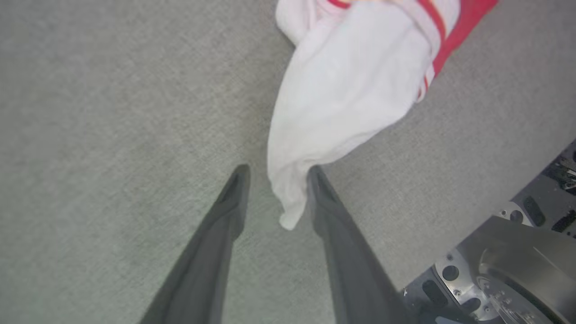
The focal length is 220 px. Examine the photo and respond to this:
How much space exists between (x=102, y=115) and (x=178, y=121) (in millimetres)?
48

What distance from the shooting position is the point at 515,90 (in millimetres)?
137

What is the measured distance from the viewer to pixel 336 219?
0.077 metres

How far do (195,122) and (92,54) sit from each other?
76 millimetres

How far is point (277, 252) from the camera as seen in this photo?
0.139 m

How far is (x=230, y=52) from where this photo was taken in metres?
0.127

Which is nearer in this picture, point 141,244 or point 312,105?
point 312,105

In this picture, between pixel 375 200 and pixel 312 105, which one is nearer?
pixel 312 105

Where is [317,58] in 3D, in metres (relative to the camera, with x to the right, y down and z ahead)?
(0.015, -0.047, 0.107)

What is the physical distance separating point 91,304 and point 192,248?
0.469 ft

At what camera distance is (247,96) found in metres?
0.129

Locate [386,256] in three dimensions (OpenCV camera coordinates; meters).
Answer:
(0.067, 0.069, 0.146)

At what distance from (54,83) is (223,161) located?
0.117m

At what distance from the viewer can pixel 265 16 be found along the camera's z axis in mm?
126

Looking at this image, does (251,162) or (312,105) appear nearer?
(312,105)

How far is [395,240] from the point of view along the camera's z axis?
0.145 meters

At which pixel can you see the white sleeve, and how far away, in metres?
(342, 98), 0.108 metres

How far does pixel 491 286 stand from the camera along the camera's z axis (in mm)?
318
